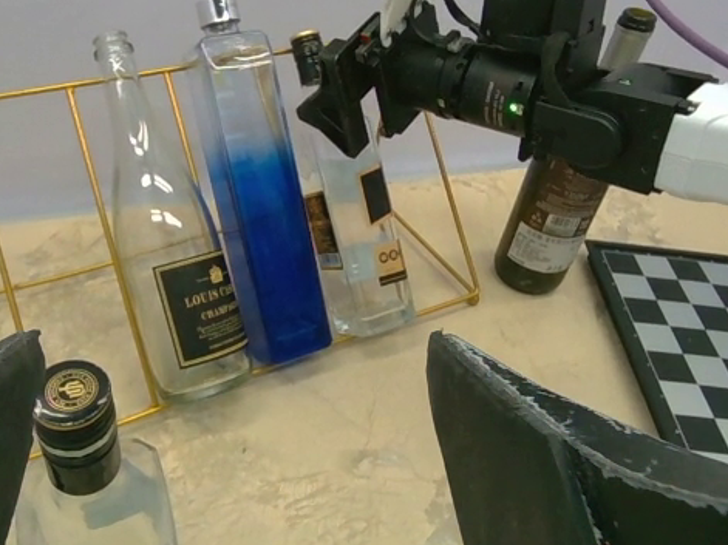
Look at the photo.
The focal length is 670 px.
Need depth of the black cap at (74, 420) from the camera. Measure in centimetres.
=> Depth: 22.9 centimeters.
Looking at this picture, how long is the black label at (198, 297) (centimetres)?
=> 7.9 centimeters or so.
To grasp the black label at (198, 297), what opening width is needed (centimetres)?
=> roughly 5.6 centimeters
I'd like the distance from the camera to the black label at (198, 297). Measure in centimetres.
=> 50.8 centimeters from the camera.
